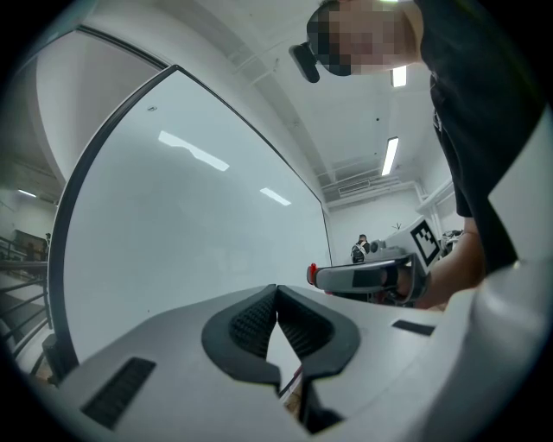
Measured from the camera, the point at (170, 210) is 0.168 m away.
Looking through the camera, the point at (204, 178) is about 0.230 m away.
The estimated depth of the point at (194, 193) from the camera is 0.208 m.
In camera coordinates, the point at (301, 206) has a depth of 0.679 m.
Looking through the camera, the point at (320, 182) is about 3.702 m away.
In camera coordinates, the point at (335, 190) has a depth of 3.698 m.
